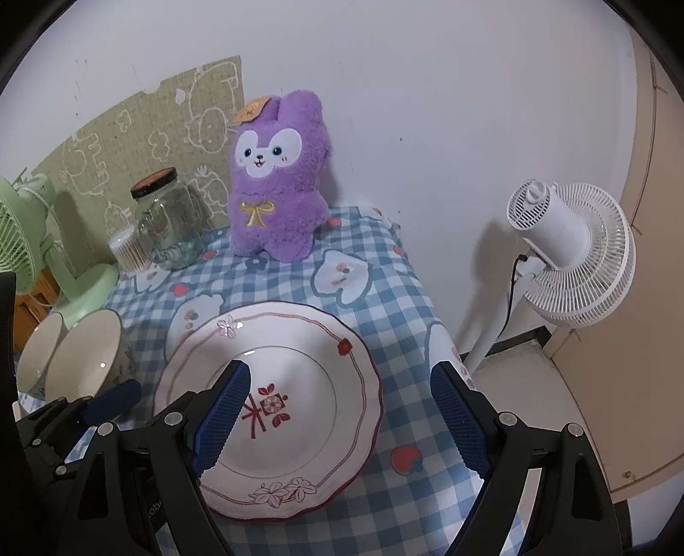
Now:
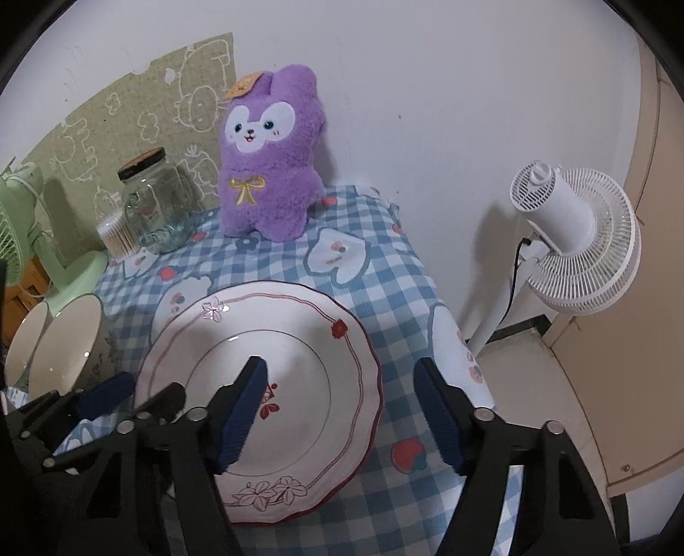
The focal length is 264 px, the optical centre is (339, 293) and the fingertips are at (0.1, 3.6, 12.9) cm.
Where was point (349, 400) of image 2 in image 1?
[353, 410]
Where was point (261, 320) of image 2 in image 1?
[272, 338]
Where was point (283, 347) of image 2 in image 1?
[293, 362]
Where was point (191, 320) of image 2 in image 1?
[207, 336]
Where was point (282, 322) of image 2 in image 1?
[292, 339]
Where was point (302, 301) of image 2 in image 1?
[310, 321]
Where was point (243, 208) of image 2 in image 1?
[253, 231]
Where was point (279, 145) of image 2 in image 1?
[287, 171]
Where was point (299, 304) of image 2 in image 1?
[308, 323]
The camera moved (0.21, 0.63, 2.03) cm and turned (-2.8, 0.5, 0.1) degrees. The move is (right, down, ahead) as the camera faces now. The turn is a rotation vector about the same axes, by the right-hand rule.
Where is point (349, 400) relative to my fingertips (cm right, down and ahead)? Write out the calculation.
Match in image 1: (353, 410)
Lens distortion: small
Without the rotation = (353, 410) rotated by (2.8, -0.5, -0.1) degrees = (351, 395)
Disparity in y = 395 − 400 = -5 px, too small to triangulate
Estimated depth ≈ 14.8 cm
Right of the camera ≈ 0.6 cm
Down from the camera ≈ 6.3 cm
From the fingertips = (right, down, depth) − fingertips = (0.6, 6.3, 14.8) − (0.1, 3.6, 12.9) = (0.5, 2.7, 1.9) cm
Between the fingers? no
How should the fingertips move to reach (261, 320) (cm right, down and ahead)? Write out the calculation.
Match in image 1: (272, 338)
Lens distortion: small
Without the rotation = (272, 338) rotated by (2.8, -0.5, -0.1) degrees = (270, 325)
Disparity in x = 270 − 261 = 9 px, too small to triangulate
Estimated depth ≈ 20.2 cm
Right of the camera ≈ -6.2 cm
Down from the camera ≈ 2.1 cm
From the fingertips = (right, down, depth) − fingertips = (-6.2, 2.1, 20.2) − (0.1, 3.6, 12.9) = (-6.3, -1.5, 7.3) cm
Between the fingers? no
